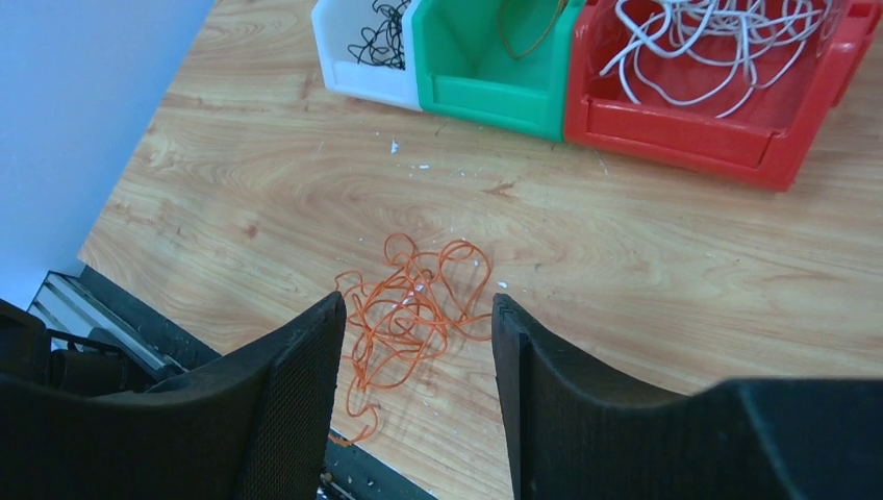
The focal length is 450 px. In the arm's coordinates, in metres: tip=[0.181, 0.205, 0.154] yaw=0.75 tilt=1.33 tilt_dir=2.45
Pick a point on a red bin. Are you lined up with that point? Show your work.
Red bin: at (746, 146)
Where the gripper would land if it went straight down: (542, 369)
Gap right in the picture ≈ 0.123 m
Gap up in the picture ≈ 0.091 m
Picture right, in the arm's axes = (cos(yaw), sin(yaw)) = (cos(0.75), sin(0.75)) = (0.732, 0.682)
Picture up, in the arm's axes = (-sin(yaw), cos(yaw)) = (-0.682, 0.732)
Move = gap right × picture right + gap up × picture up = 0.123 × (0.732, 0.682) + 0.091 × (-0.682, 0.732) = (0.028, 0.150) m
New position = tip + move = (0.181, 0.205) + (0.028, 0.150) = (0.209, 0.355) m
Distance to move = √(0.028² + 0.150²) = 0.153 m
Lined up (within 0.02 m)? 0.153 ≥ 0.02, so no
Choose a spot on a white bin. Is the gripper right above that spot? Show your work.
White bin: at (384, 85)
Where the gripper would land if it went straight down: (542, 369)
Gap right in the picture ≈ -0.095 m
Gap up in the picture ≈ 0.228 m
Picture right, in the arm's axes = (cos(yaw), sin(yaw)) = (cos(0.75), sin(0.75)) = (0.732, 0.682)
Picture up, in the arm's axes = (-sin(yaw), cos(yaw)) = (-0.682, 0.732)
Move = gap right × picture right + gap up × picture up = -0.095 × (0.732, 0.682) + 0.228 × (-0.682, 0.732) = (-0.225, 0.102) m
New position = tip + move = (0.181, 0.205) + (-0.225, 0.102) = (-0.044, 0.307) m
Distance to move = √((-0.225)² + 0.102²) = 0.247 m
Lined up (within 0.02 m)? 0.247 ≥ 0.02, so no
